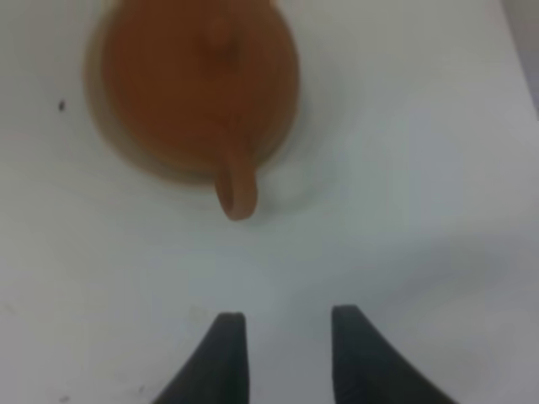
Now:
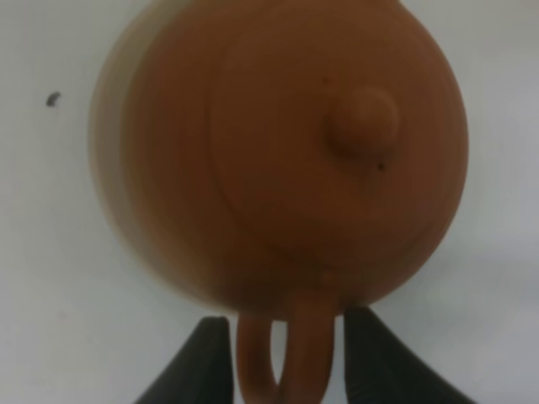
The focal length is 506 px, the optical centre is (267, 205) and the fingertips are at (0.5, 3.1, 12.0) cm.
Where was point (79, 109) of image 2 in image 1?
[78, 105]
